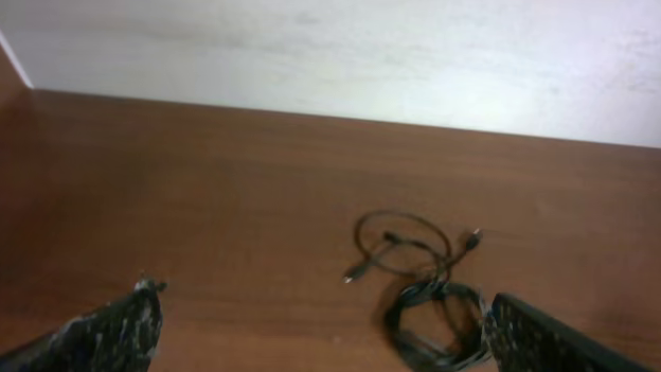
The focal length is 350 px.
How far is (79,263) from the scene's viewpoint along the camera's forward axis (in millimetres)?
387

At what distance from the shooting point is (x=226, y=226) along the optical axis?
445 millimetres

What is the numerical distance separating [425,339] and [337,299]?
102mm

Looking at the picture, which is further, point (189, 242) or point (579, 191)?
point (579, 191)

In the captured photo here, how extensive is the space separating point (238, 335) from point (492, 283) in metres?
0.302

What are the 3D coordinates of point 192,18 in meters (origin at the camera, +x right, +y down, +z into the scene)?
(-0.220, -0.267, 0.545)

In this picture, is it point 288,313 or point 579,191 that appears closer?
point 288,313

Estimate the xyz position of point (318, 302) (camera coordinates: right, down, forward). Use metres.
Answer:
(-0.013, 0.129, 0.381)

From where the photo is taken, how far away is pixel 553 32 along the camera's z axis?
21.53 inches

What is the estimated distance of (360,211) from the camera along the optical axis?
48.7cm

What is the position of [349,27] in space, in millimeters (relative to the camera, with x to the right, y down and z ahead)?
(30, -255, 550)

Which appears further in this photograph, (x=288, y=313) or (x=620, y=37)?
(x=620, y=37)

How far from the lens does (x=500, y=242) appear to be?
470mm

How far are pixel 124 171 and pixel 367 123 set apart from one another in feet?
1.352

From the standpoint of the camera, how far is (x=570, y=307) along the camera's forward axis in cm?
40.4

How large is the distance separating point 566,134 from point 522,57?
0.679 feet

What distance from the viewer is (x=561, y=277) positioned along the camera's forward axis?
0.437m

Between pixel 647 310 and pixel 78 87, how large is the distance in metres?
0.941

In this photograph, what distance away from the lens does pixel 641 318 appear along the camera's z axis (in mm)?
404

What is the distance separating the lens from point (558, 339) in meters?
0.069

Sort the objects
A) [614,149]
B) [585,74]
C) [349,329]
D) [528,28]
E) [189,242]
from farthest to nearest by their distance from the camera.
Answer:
[614,149] > [585,74] > [528,28] > [189,242] > [349,329]

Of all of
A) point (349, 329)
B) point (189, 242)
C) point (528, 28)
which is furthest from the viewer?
point (528, 28)

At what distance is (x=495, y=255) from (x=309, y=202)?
259 millimetres
